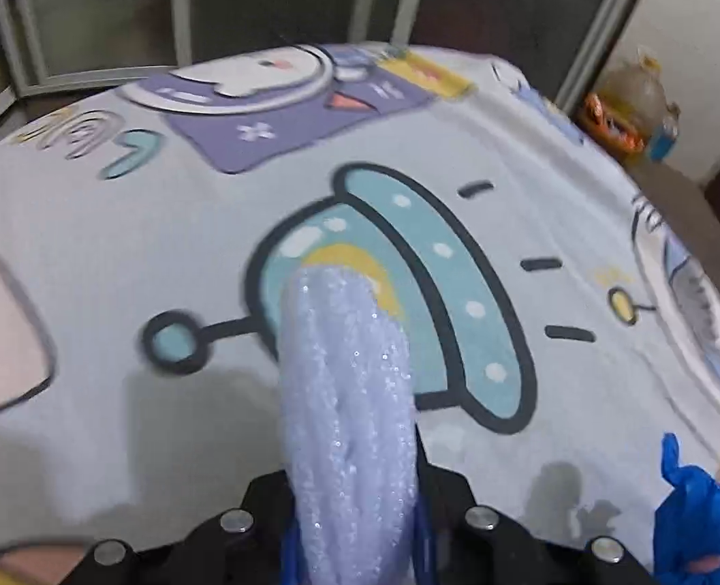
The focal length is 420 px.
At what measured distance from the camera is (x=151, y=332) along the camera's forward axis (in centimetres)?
16.2

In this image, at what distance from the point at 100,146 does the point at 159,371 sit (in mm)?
165

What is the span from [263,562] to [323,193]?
18.9 cm

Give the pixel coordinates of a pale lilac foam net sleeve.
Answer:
(348,419)

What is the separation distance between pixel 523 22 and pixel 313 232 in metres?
0.99

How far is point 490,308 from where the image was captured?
0.20 meters

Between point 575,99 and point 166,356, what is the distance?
45.94 inches

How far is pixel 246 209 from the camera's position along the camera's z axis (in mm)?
207

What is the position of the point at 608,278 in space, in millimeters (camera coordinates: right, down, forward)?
(157, -13, 232)

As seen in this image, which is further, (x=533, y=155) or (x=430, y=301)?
(x=533, y=155)

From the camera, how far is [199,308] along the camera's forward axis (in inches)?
6.78

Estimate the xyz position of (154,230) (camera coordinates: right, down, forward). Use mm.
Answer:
(-102, -33, 191)

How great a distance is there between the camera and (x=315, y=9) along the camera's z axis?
2.815ft

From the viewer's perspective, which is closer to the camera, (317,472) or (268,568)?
(268,568)

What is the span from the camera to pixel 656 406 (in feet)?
0.61

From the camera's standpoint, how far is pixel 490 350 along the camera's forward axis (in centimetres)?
18.8

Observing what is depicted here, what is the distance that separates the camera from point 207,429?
14.5 centimetres

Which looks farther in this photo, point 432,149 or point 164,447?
point 432,149
